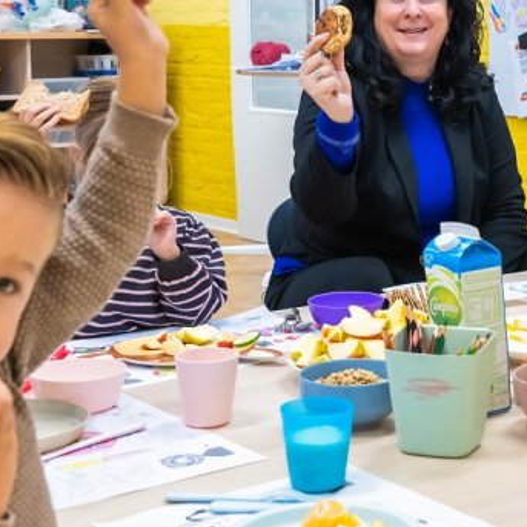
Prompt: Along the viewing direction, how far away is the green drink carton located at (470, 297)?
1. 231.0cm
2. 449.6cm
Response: 1

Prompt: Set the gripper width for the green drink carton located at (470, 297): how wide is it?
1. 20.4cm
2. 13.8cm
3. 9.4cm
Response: 3

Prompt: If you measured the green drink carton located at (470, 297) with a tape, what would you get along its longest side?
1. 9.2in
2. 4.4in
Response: 1

